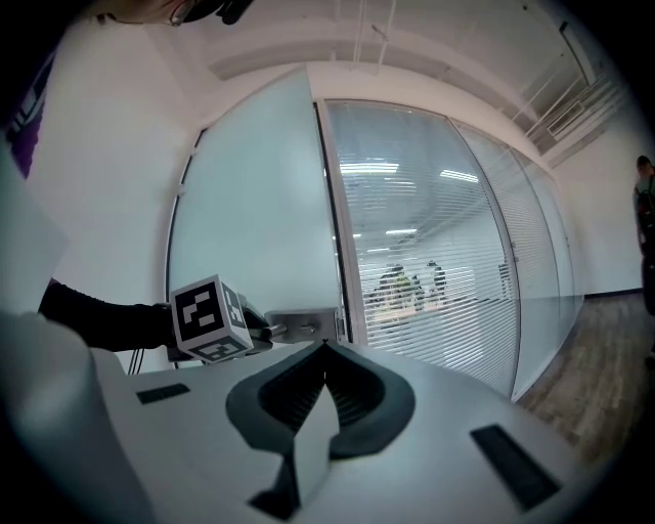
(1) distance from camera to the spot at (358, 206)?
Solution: About 65.1 centimeters from the camera.
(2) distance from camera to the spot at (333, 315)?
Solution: About 27.8 centimeters from the camera.
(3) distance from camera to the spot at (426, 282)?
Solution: About 60.3 centimeters from the camera.
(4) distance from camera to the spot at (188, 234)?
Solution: About 62.9 centimeters from the camera.
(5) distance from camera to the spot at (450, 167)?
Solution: About 72.1 centimeters from the camera.
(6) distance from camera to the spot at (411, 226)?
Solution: About 64.4 centimeters from the camera.
